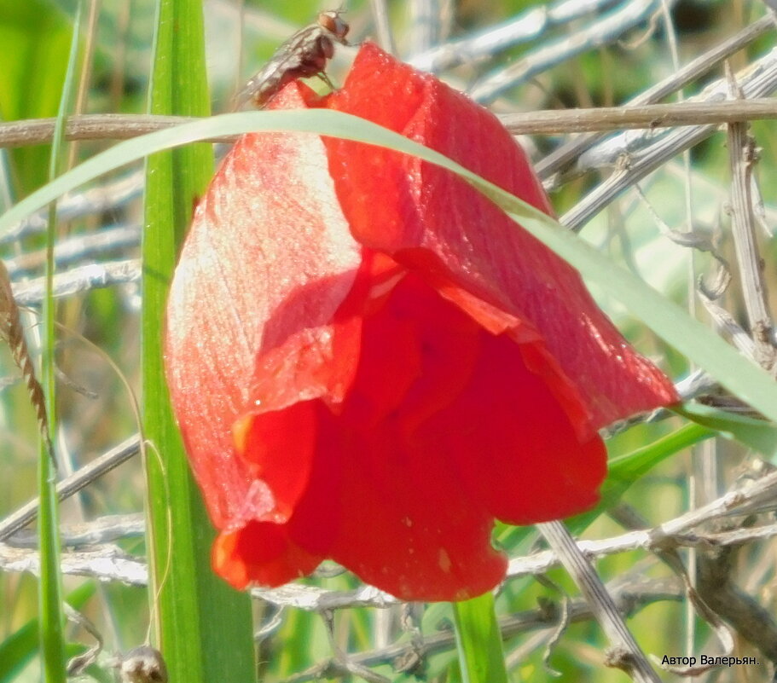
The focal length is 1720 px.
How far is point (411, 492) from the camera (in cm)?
11.4
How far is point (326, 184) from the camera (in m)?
0.109
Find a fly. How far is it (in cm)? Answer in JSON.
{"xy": [297, 60], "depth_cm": 12.8}
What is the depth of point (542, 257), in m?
0.109
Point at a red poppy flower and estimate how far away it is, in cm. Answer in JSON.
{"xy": [388, 351], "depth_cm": 11.4}
